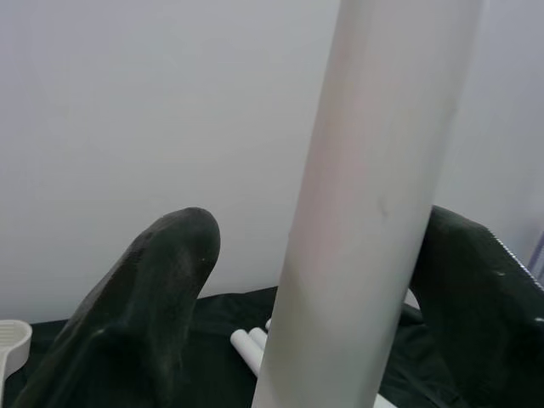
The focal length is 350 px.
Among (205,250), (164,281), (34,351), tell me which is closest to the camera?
(164,281)

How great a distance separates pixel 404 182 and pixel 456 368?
1.54 inches

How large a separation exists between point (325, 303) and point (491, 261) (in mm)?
35

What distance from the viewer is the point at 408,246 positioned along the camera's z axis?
7.9 cm

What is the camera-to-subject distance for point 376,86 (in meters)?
0.073

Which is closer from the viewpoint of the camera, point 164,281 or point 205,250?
point 164,281

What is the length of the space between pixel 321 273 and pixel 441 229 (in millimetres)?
29

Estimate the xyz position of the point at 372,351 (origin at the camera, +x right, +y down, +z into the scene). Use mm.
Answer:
(23, 35, 82)

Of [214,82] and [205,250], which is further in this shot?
[214,82]

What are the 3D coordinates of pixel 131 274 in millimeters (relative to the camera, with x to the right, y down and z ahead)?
(-26, 13, 62)

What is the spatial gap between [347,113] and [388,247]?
31mm

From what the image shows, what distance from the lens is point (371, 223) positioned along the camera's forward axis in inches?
3.01

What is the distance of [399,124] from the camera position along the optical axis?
0.238 ft

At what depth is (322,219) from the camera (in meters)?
0.080

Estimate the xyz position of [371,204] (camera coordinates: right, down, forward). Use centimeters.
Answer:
(2.1, 0.0, 7.6)

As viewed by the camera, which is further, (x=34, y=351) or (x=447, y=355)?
(x=34, y=351)

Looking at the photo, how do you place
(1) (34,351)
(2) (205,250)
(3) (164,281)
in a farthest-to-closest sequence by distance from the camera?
1. (1) (34,351)
2. (2) (205,250)
3. (3) (164,281)

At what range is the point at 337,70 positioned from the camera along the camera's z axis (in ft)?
0.261

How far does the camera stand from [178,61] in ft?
1.568

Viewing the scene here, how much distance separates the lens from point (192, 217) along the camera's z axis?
8.9 centimetres

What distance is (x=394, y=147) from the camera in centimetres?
7.3

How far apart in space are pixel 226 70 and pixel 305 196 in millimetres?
489

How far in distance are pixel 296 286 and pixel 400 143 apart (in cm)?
4.1
